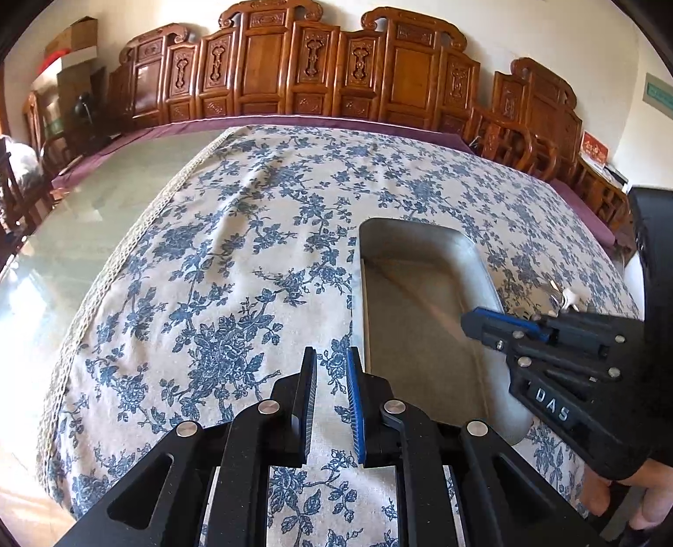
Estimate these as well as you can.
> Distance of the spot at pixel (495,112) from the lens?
104.5 cm
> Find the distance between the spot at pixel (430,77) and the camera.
99.2 cm
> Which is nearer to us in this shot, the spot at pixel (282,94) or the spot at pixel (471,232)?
the spot at pixel (471,232)
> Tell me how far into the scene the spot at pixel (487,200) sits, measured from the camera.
44.5 cm
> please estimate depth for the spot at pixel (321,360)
20.8 cm
